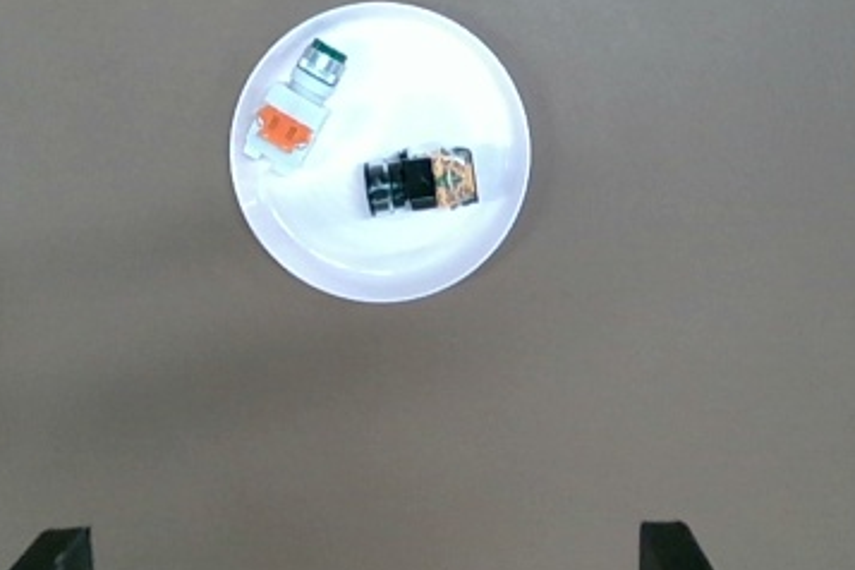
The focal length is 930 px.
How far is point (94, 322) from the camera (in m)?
0.604
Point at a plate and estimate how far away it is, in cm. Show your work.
Pixel: (425, 87)
Endpoints: (231, 152), (530, 152)
Size in pixels = 530 - 231 = 299 px
Physical size ≈ 18.4 cm
Distance from the camera = focal length · physical size / size in pixels = 930 · 18.4 / 299 = 57.2 cm
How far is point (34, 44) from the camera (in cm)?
58.1
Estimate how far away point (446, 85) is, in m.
0.577
